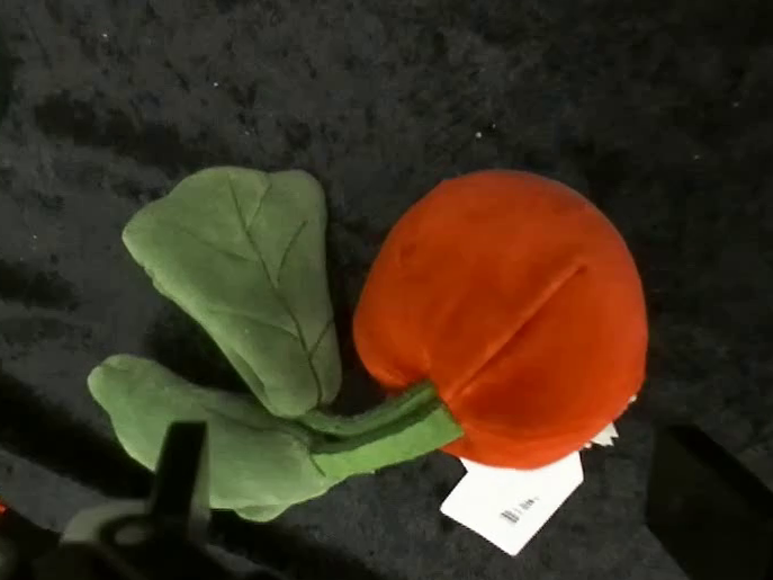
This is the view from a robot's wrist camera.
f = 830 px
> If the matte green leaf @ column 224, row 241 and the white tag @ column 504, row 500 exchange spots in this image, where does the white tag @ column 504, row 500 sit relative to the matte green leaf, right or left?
left
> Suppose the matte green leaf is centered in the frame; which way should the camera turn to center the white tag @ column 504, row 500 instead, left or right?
right
